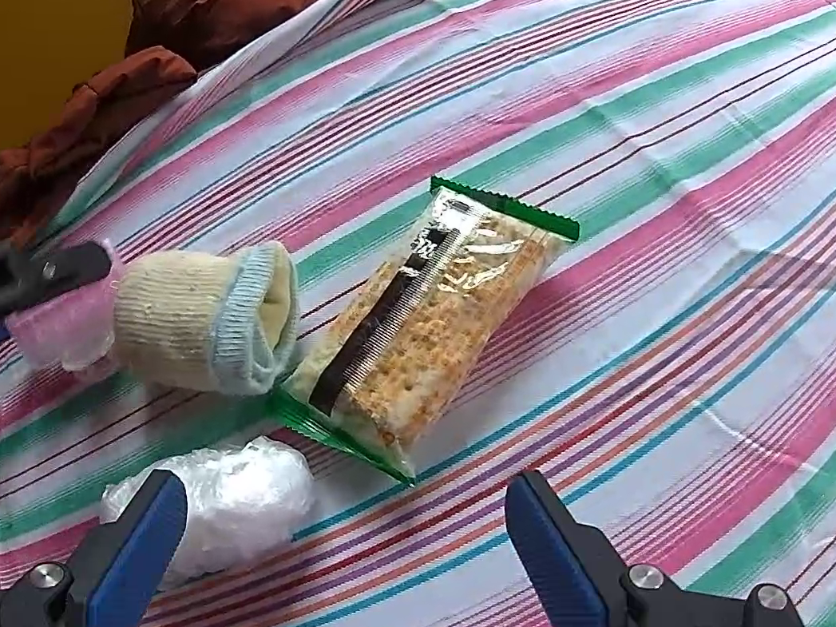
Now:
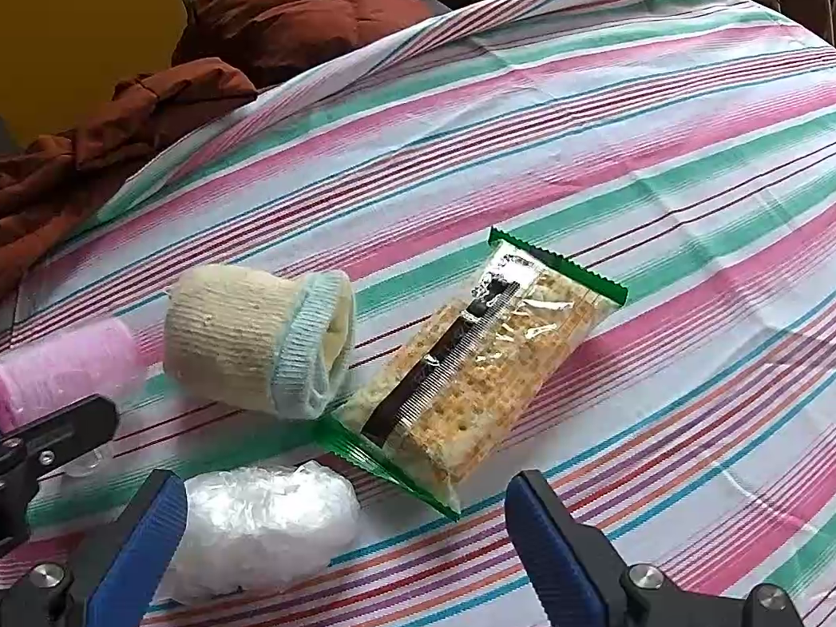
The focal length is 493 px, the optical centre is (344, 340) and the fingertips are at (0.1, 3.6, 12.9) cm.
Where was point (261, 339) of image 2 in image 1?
[198, 321]
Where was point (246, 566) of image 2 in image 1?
[206, 548]
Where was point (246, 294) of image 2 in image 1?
[182, 278]
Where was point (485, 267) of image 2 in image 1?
[424, 218]
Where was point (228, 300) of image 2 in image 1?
[166, 286]
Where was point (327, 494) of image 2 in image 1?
[276, 469]
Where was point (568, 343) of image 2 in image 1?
[516, 286]
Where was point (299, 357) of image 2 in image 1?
[237, 334]
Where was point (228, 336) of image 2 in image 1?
[168, 322]
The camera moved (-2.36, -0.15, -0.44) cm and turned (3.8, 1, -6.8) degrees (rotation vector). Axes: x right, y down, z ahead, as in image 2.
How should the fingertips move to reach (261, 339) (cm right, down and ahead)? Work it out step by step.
In image 1: (198, 321)
Lens distortion: small
Corrected for the turn = (198, 321) rotated by (-3.8, -1, 6.8) degrees = (190, 336)
Parallax in x = 190 - 261 = -71 px
Pixels from centre = 190 - 344 = -154 px
Depth = (focal length × move right - pixels from centre × move ahead) / parallax = (493 × (-2.36) - (-154) × (-0.44)) / (-71) = (-1163.48 - 67.76) / (-71) = -1231.24 / (-71) = 17.3 cm
Right of the camera = (x - centre x) × depth / focal length = (261 - 344) × 17.3 / 493 = -2.9 cm
Down from the camera = (y - centre y) × depth / focal length = (339 - 340) × 17.3 / 493 = 0.0 cm
From the fingertips = (right, down, depth) - fingertips = (-2.9, 0.0, 17.3) - (0.1, 3.6, 12.9) = (-3.0, -3.6, 4.4) cm
Is that point where the fingertips would close? no
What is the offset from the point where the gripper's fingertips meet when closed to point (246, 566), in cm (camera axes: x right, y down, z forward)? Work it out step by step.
In image 1: (206, 548)
Lens distortion: too large to triangulate
Depth by eye ≈ 13.7 cm
Right of the camera ≈ -3.0 cm
Down from the camera ≈ 6.9 cm
From the fingertips = (right, down, depth) - fingertips = (-3.0, 6.9, 13.7) - (0.1, 3.6, 12.9) = (-3.1, 3.3, 0.8) cm
Is that point where the fingertips would close? no
